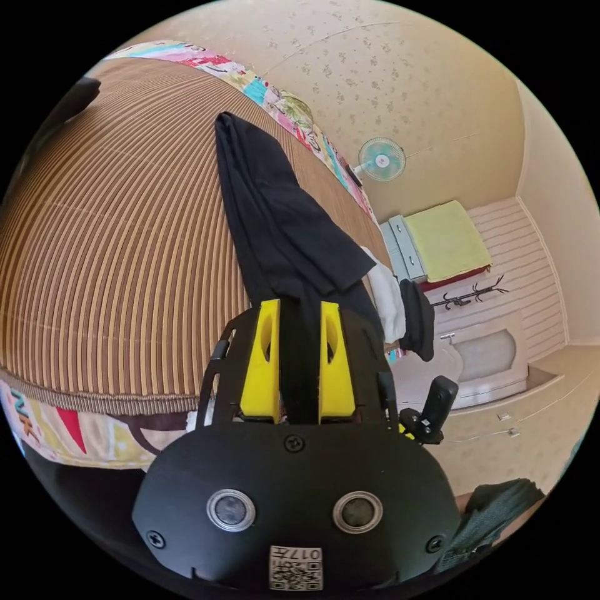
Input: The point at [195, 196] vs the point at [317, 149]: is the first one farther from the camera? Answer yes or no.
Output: no
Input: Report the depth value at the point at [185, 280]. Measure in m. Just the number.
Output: 0.140
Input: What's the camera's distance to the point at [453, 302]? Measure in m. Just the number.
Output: 1.705
